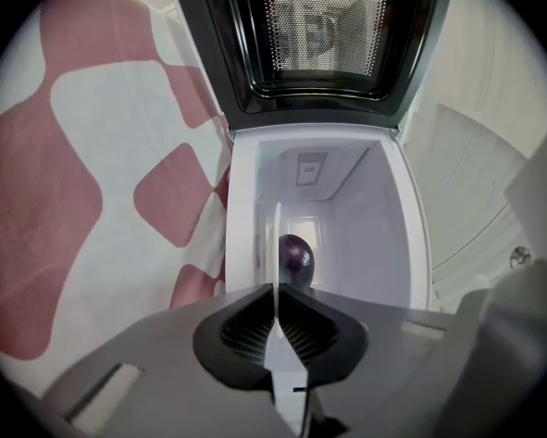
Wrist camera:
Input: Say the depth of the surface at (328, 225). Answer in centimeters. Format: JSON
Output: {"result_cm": 38.6}
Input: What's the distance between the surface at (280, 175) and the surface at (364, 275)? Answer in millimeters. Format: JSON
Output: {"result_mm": 262}
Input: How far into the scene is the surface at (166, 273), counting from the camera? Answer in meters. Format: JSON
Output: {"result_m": 0.082}
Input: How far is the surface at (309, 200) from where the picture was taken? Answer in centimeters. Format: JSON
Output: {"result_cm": 39.8}
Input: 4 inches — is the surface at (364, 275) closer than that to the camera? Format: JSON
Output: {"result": false}
